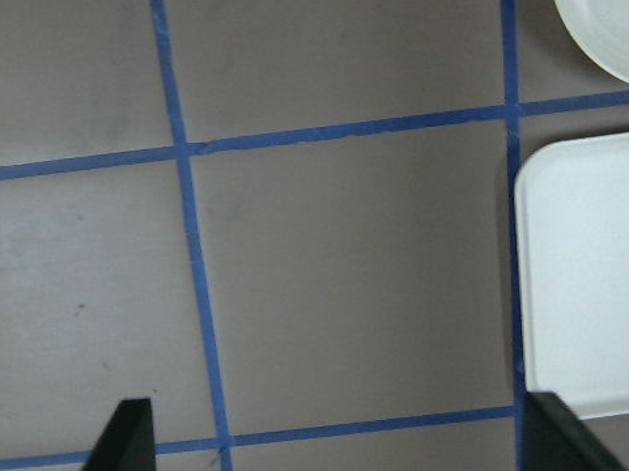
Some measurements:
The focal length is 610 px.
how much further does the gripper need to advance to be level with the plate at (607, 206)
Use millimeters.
Roughly 293 mm ahead of the tips.
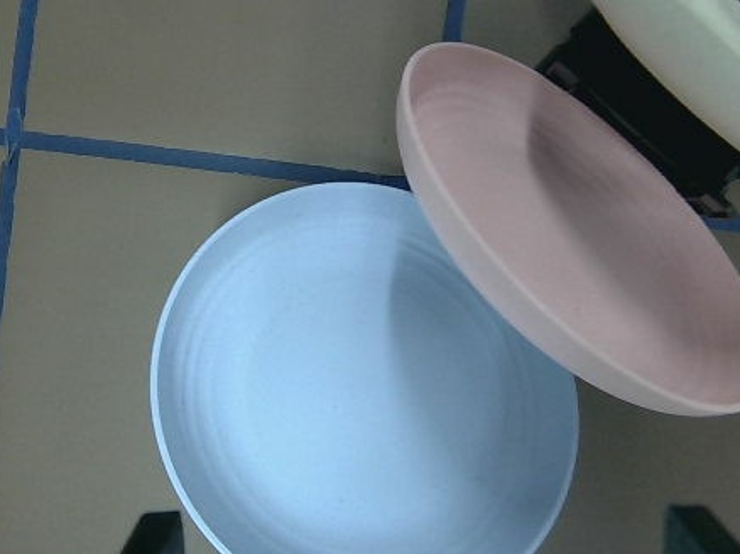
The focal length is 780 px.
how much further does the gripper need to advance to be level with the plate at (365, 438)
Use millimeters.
Roughly 223 mm ahead of the tips.
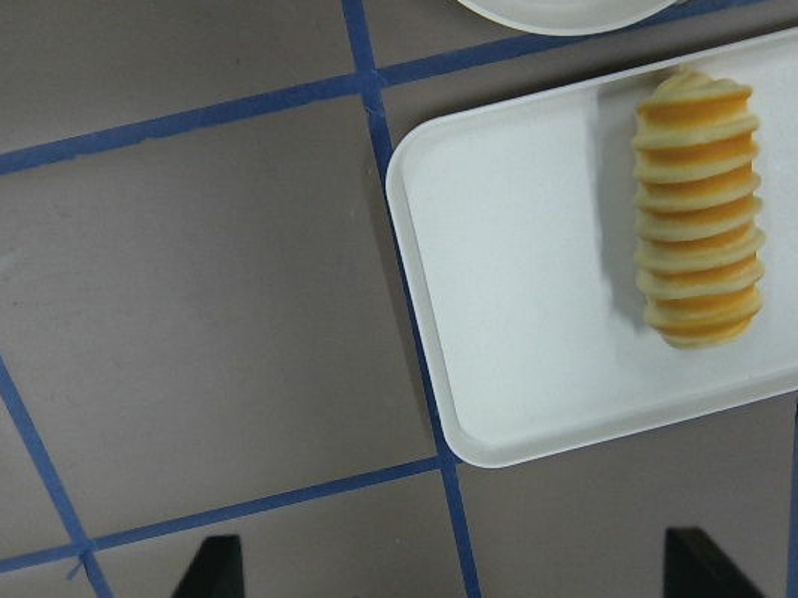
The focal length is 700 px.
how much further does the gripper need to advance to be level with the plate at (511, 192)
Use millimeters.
Roughly 236 mm ahead of the tips.
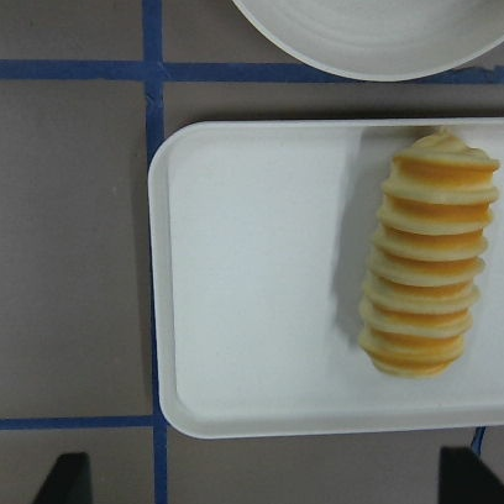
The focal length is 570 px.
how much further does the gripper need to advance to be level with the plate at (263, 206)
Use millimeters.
Roughly 191 mm ahead of the tips.
